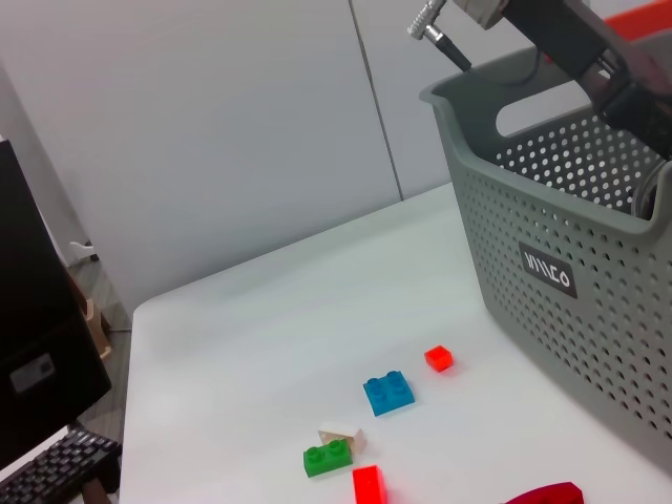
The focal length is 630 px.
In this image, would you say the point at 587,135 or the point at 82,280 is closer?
the point at 587,135

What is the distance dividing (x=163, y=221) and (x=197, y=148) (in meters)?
0.10

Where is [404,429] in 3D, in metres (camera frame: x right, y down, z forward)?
(0.044, 0.124, 0.451)

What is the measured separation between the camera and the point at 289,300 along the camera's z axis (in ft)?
2.29

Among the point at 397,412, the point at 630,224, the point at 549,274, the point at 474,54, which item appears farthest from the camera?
the point at 474,54

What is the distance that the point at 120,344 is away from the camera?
2578 millimetres

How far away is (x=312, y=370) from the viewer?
1.832 feet

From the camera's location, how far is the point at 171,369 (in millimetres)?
639

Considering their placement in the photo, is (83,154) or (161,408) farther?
(83,154)

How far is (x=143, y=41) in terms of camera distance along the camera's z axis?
747 millimetres

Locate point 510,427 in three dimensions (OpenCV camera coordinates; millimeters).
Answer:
(111, 114, 422)

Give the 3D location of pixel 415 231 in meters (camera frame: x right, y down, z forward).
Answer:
(0.088, -0.029, 0.766)

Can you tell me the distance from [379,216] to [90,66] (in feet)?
1.29

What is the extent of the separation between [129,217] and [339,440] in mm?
487

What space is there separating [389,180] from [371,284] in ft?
0.78

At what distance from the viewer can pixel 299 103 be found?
81.1 cm

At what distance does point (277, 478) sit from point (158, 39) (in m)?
0.54

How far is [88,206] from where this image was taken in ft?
2.60

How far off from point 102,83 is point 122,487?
47.4 cm

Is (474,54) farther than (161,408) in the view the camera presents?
Yes

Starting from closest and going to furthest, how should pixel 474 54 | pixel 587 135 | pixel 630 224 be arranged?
pixel 630 224 < pixel 587 135 < pixel 474 54

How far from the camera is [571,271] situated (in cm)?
35.1

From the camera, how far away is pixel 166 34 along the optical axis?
749mm
